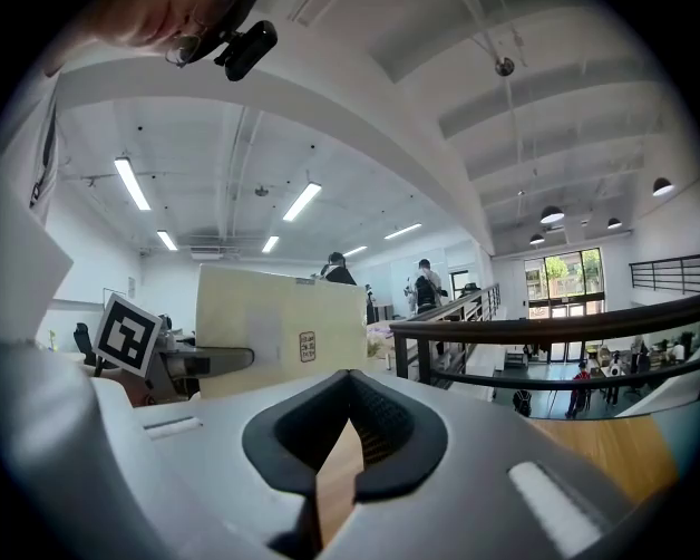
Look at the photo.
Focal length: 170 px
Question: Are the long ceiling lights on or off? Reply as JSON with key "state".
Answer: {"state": "on"}

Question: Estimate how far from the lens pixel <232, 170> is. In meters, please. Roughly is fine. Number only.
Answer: 2.1

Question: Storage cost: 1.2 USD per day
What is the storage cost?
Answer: 1.2 USD per day

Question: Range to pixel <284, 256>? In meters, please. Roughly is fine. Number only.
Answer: 5.8

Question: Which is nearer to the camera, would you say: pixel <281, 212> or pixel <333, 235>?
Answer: pixel <281, 212>

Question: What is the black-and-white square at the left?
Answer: A printed fiducial marker

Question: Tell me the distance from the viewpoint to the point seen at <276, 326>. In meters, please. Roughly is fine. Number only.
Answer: 0.2

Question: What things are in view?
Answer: Gripper, cream box, marker tag, railing, ceiling lights, people, windows

